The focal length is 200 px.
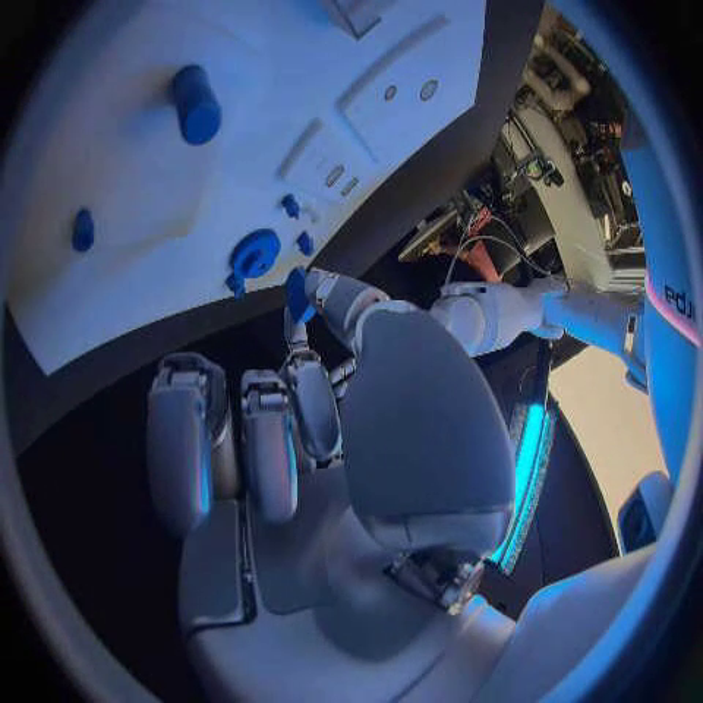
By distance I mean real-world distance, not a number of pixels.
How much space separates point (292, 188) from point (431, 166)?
0.256 meters

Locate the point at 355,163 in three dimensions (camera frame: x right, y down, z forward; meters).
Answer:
(0.009, -0.156, 0.171)

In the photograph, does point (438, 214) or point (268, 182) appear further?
point (438, 214)

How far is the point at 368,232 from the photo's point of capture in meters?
0.390

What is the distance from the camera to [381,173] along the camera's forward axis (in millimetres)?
218

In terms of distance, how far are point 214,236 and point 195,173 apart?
66 millimetres

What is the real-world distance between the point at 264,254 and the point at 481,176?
62.7 cm

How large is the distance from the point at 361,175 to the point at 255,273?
15.3cm

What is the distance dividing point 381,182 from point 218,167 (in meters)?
0.221

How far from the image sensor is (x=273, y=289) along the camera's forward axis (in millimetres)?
340

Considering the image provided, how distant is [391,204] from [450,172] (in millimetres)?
155

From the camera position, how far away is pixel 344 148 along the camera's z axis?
5.72 inches

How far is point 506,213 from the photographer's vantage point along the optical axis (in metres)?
0.401

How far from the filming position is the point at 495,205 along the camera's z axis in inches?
16.54

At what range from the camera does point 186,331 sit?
23.0cm

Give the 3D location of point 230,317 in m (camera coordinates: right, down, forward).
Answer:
(-0.198, -0.045, 0.304)

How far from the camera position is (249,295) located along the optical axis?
11.44 inches

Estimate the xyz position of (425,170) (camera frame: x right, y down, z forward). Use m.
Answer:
(0.136, -0.246, 0.270)

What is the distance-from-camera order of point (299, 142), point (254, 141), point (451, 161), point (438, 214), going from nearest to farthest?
point (254, 141) < point (299, 142) < point (451, 161) < point (438, 214)

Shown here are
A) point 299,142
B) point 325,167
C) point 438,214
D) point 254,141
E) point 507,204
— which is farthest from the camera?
point 438,214

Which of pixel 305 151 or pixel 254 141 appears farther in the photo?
pixel 305 151

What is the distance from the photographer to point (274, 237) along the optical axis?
0.196m

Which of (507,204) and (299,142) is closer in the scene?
(299,142)
